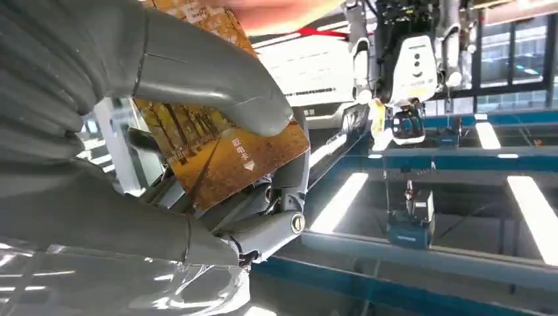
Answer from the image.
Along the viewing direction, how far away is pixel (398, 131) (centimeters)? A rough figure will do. 193
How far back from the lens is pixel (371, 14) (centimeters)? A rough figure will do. 172
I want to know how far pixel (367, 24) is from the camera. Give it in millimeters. 1743
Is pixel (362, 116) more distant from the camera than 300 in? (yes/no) No.
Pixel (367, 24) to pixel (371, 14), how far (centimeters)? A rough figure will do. 6
